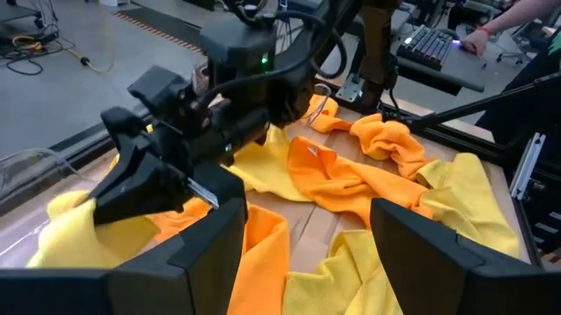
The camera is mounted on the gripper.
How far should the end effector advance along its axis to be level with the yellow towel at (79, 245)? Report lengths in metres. 0.082
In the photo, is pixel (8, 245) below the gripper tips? yes
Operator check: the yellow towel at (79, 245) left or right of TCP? left
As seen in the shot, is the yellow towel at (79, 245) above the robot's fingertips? no
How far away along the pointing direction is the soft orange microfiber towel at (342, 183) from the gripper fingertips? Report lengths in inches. 13.8
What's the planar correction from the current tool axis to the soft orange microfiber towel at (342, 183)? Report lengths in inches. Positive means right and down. (+3.6, +5.9)
